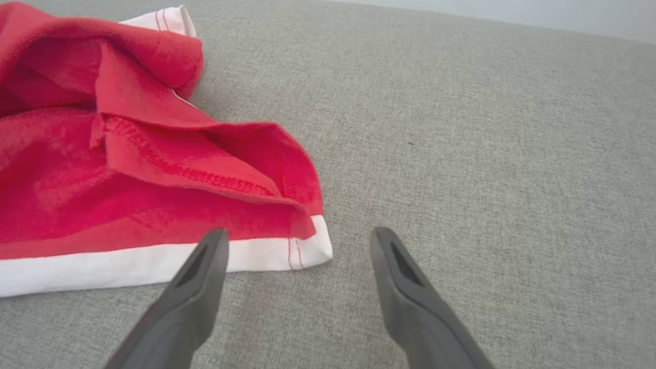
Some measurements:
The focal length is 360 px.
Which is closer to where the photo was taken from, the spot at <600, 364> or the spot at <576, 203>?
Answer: The spot at <600, 364>.
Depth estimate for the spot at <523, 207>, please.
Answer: 170 millimeters.
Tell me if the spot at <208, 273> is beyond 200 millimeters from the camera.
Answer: Nope.
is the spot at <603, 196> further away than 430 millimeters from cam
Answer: Nope.
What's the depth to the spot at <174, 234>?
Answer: 145 millimeters.
